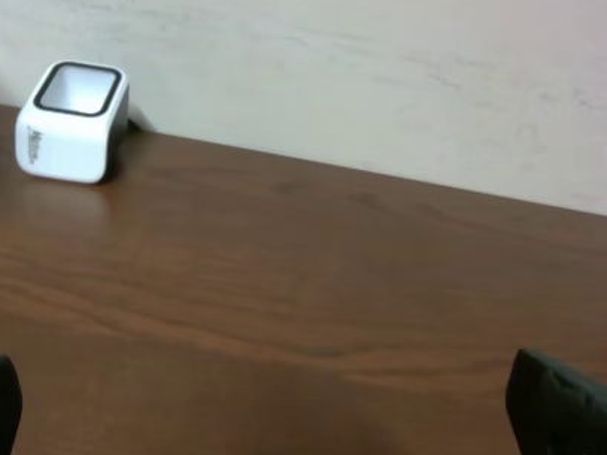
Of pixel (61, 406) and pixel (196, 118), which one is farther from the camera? pixel (196, 118)
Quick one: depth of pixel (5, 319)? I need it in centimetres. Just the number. 29.7
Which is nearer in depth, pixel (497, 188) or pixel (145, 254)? pixel (145, 254)
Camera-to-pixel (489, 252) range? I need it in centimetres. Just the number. 50.8
